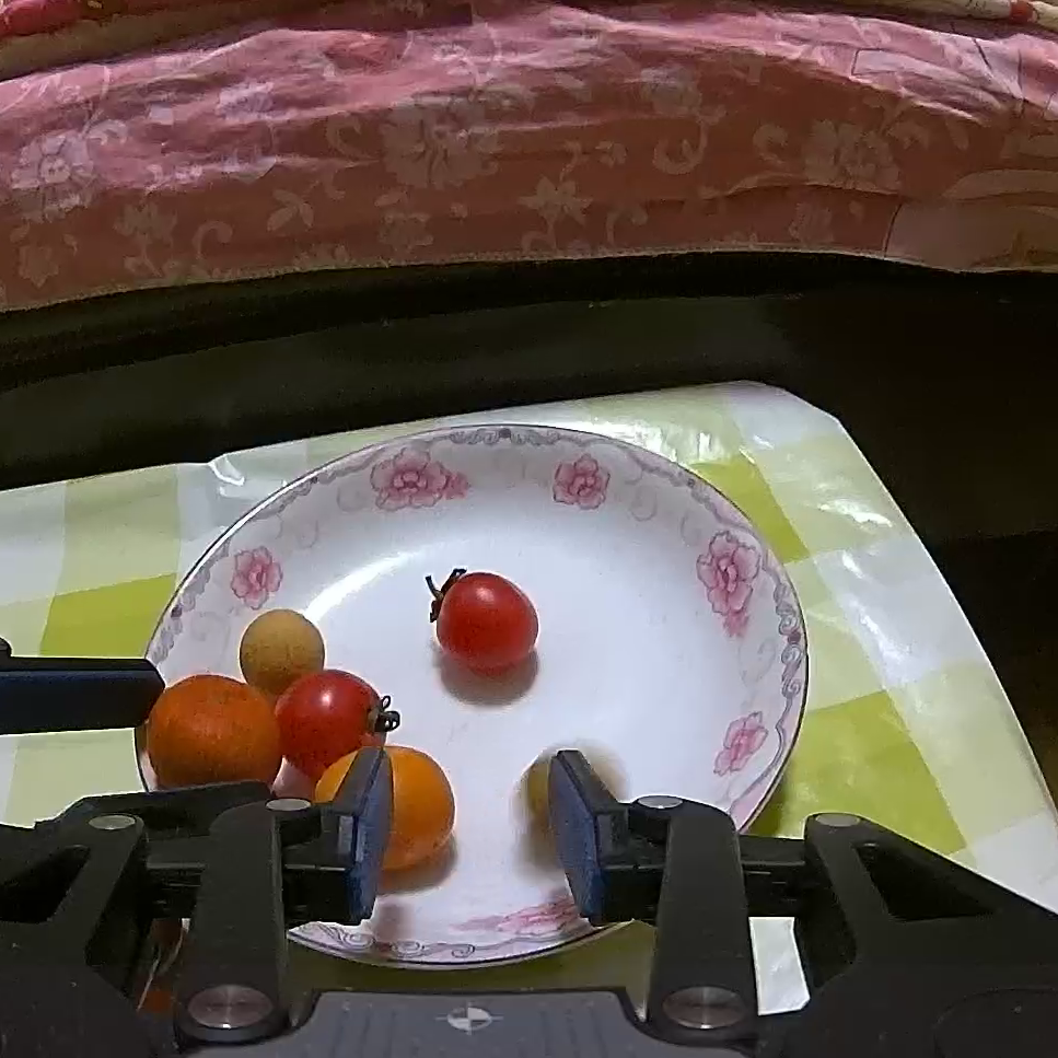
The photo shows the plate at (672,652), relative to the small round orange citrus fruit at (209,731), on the right.
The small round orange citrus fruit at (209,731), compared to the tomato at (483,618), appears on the left side in the image.
